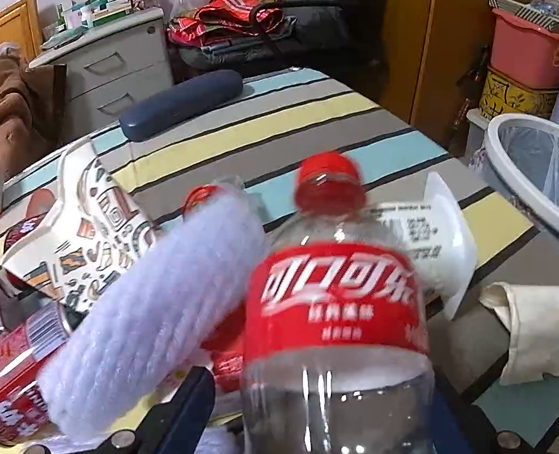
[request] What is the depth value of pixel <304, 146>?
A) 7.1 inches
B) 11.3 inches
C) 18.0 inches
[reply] B
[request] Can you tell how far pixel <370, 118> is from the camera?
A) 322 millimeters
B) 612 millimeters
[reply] A
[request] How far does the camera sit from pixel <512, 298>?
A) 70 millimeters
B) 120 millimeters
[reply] B
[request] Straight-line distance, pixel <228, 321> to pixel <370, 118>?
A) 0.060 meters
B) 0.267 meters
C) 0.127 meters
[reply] B
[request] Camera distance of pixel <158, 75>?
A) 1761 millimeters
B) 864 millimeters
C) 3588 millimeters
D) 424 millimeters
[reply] B
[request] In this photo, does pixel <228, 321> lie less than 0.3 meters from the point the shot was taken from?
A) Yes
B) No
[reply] A
